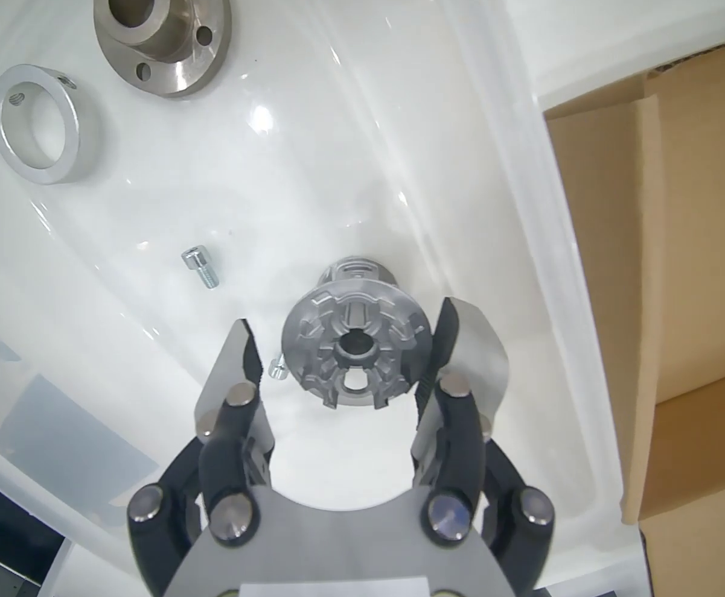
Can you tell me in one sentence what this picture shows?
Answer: A two-fingered gripper reaches into a pale plastic bin holding several metal parts and small screws, with a cardboard box alongside.
whether the point seen at (351, 349) is farther from the viewer than point (482, 209)
Answer: No.
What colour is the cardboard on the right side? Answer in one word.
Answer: Brown
If I'm looking through this camera, how far away is point (250, 240)? No need to be exact. Answer in a sentence.
Answer: The depth at point (250, 240) is 15 cm.
In this picture, how far from the camera is point (182, 461)? No need to be exact. Answer in a sentence.
Answer: The distance between the camera and point (182, 461) comes out to 7 cm.
How much larger is the depth of point (482, 271) than that of point (468, 400)? No need to be exact. Answer in a sentence.
Answer: The difference in camera distance, point (482, 271) minus point (468, 400), is 8 cm.
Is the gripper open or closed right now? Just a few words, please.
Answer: It is open.
